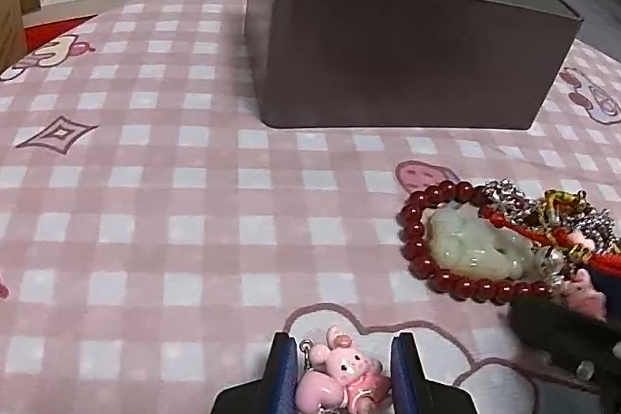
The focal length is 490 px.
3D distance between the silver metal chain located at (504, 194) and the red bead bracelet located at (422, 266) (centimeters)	5.6
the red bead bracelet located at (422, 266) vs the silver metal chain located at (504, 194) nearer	red bead bracelet
